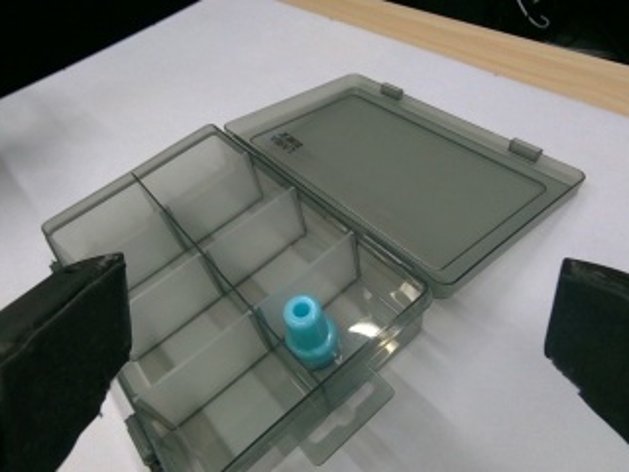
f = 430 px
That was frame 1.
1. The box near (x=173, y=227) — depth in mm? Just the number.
256
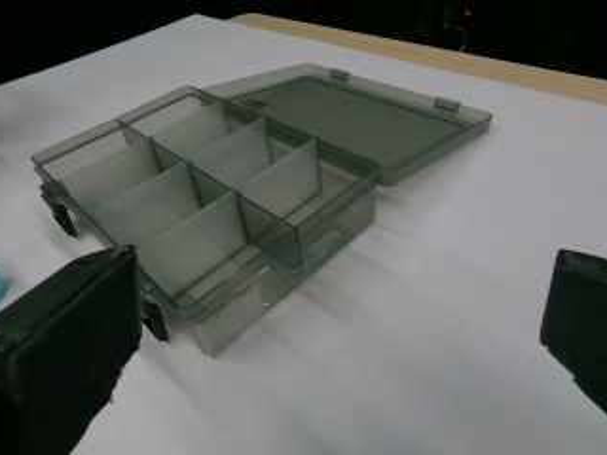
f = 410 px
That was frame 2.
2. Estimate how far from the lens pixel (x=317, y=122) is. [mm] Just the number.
336
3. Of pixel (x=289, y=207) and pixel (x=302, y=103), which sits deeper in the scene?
pixel (x=302, y=103)
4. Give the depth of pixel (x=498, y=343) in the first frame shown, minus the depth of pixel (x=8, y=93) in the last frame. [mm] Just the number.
-272
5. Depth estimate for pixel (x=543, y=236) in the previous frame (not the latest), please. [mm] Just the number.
248
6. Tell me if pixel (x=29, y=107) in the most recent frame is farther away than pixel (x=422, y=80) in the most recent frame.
Yep.
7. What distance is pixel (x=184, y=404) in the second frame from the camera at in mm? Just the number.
180
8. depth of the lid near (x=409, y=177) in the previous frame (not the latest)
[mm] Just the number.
286
